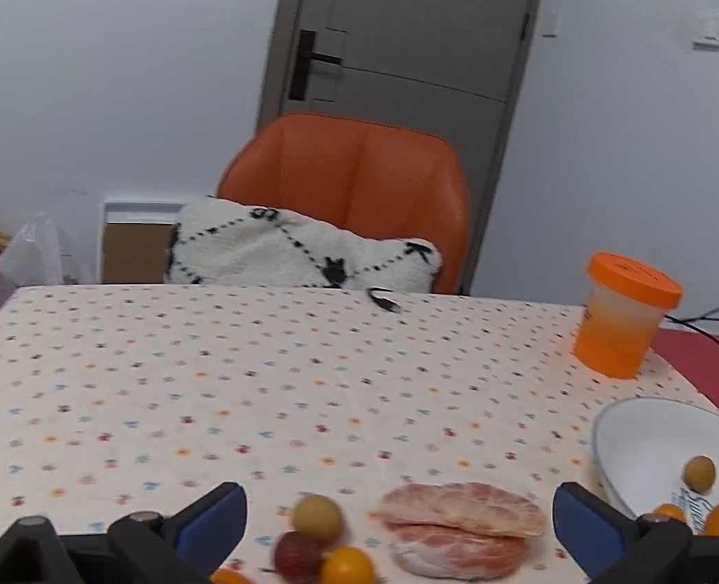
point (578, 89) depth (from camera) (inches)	54.2
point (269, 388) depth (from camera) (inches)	14.0
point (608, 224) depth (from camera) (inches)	49.4
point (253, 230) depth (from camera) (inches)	33.0
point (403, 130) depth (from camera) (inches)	38.5
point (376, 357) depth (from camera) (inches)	16.5
